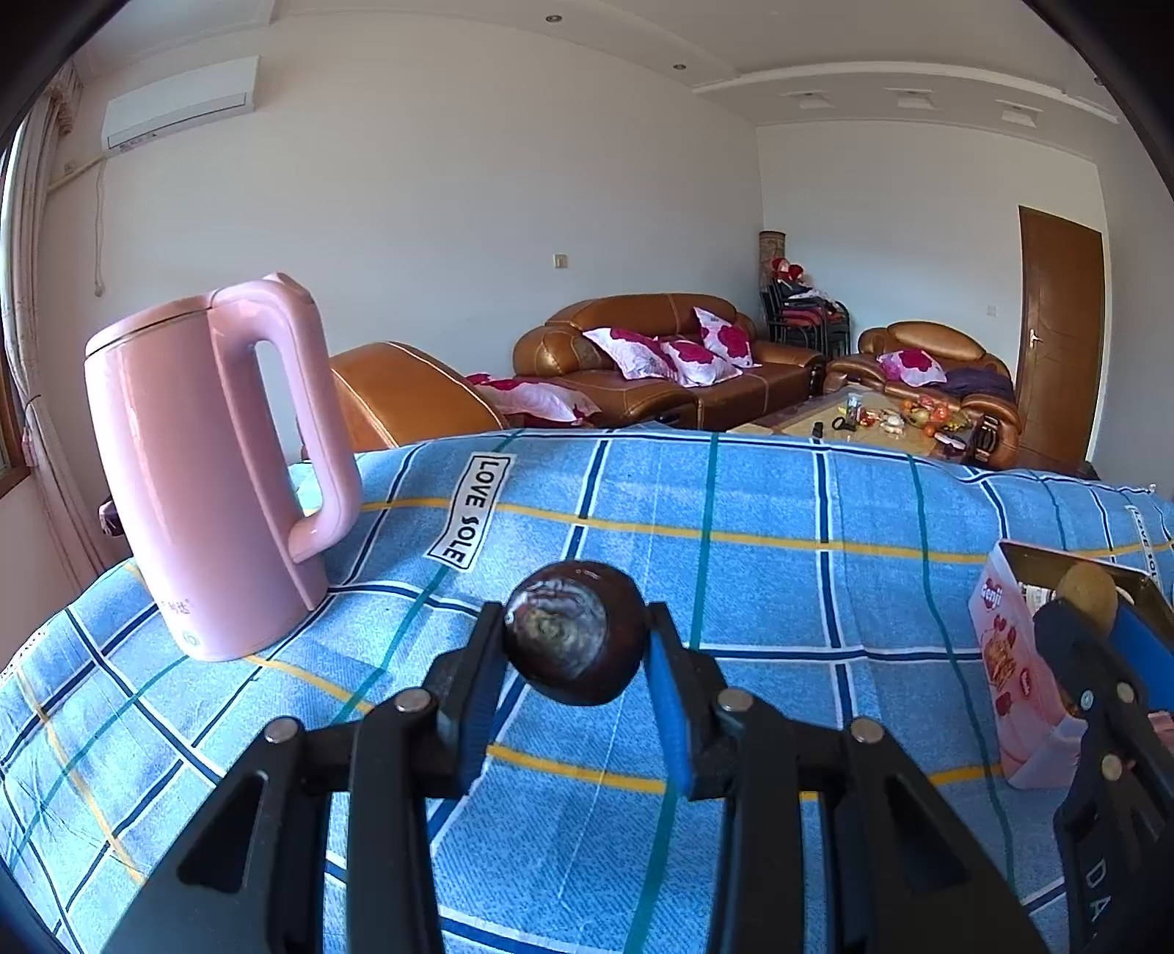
1. Suppose the picture is mirrored top-to-bottom. Is the dark glossy round fruit @ (574, 641) then to the right or left of the pink kettle? Answer in JSON.
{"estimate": "right"}
2. If the two objects were actually the same size, which would look smaller in the image, the dark glossy round fruit @ (574, 641) or the pink kettle? Answer in JSON.
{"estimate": "the pink kettle"}
3. Sorting objects by depth in ascending order, with depth measured from the camera, which comes first, the dark glossy round fruit @ (574, 641) or the pink kettle? Answer in JSON.
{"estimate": "the dark glossy round fruit"}
4. Is the pink kettle's pixel column index in the image higher than the dark glossy round fruit @ (574, 641)'s? Answer in JSON.
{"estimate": "no"}
5. Rotating the picture 90 degrees counterclockwise, which would sit farther right, the dark glossy round fruit @ (574, 641) or the pink kettle? Answer in JSON.
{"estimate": "the dark glossy round fruit"}
